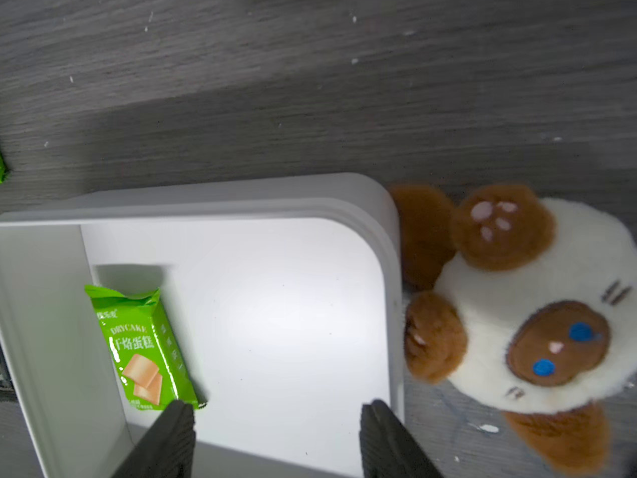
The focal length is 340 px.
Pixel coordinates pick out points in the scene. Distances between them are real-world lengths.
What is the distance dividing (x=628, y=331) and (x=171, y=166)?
19.0 cm

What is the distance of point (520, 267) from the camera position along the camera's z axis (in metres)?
0.11

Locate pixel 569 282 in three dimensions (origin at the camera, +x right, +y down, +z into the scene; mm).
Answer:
(74, 12, 109)

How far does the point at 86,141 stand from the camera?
0.18 m

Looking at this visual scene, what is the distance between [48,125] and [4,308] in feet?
0.35

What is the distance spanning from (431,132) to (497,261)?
5.3 cm

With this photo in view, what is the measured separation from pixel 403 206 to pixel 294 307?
0.236 ft

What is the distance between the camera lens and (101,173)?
186 millimetres

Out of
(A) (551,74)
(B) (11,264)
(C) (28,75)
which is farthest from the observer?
(C) (28,75)

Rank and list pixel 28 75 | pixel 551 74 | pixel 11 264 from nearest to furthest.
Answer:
1. pixel 551 74
2. pixel 11 264
3. pixel 28 75

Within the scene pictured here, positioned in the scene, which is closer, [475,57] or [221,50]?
[475,57]

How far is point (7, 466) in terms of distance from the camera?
31.1 cm

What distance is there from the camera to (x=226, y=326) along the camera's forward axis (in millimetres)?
185

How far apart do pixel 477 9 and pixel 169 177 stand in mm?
154

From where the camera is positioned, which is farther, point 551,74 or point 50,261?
point 50,261

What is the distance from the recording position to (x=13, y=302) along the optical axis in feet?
0.49

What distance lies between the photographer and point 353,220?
3.71 inches

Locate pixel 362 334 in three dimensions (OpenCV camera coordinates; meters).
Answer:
(0.020, 0.043, 0.168)

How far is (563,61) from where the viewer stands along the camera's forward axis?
12.1cm

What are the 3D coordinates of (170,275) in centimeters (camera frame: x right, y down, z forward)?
(-8.4, 1.9, 18.4)

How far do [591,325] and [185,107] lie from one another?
0.581 ft

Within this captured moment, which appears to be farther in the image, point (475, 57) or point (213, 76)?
point (213, 76)

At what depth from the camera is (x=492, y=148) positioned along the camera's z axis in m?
0.13
